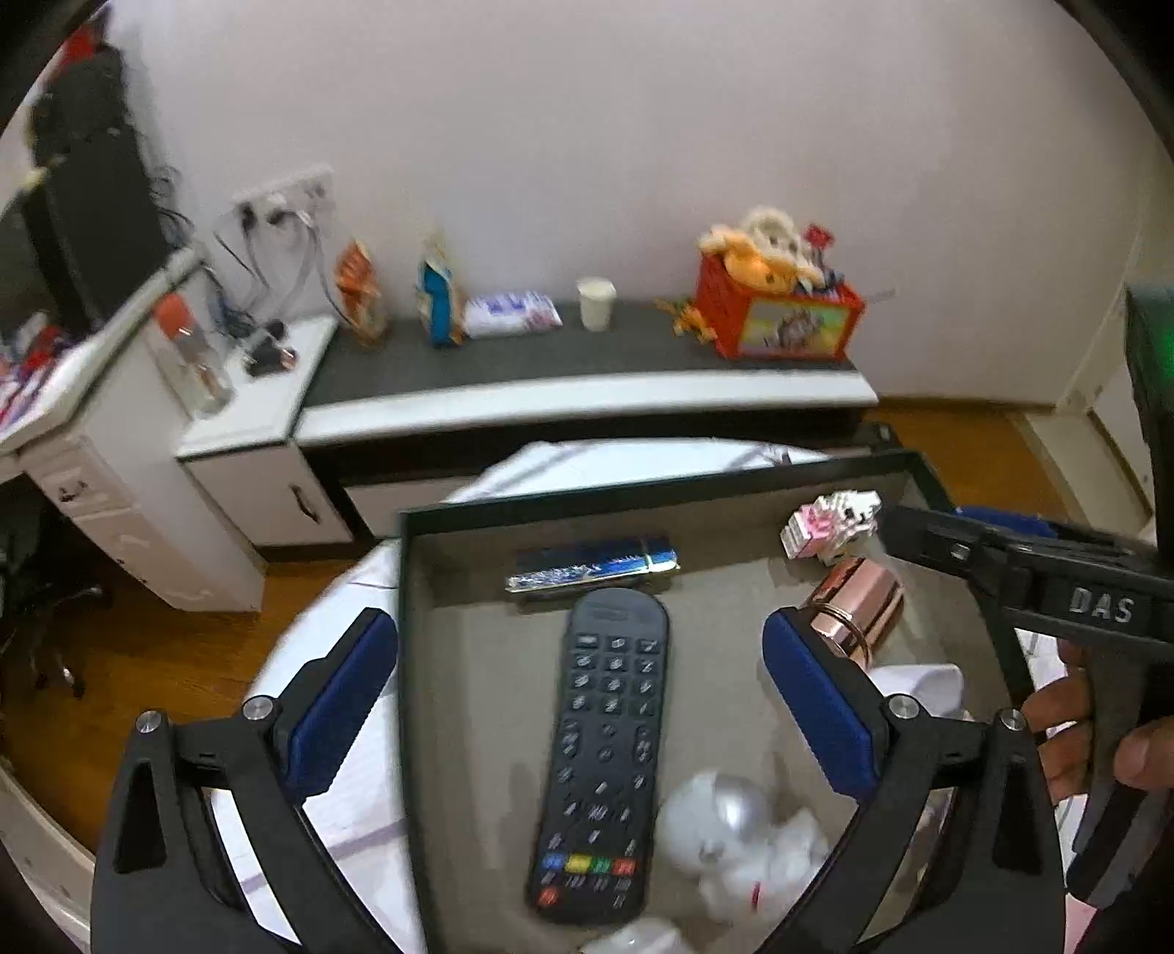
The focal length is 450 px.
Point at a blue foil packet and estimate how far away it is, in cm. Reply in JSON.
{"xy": [595, 569], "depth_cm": 20.7}
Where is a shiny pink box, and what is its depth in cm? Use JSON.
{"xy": [859, 602], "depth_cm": 16.5}
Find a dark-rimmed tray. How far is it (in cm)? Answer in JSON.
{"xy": [412, 558], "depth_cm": 17.9}
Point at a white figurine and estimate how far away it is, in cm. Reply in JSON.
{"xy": [723, 823], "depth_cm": 11.4}
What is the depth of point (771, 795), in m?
0.152
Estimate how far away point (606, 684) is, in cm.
17.2
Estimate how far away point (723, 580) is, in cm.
22.1
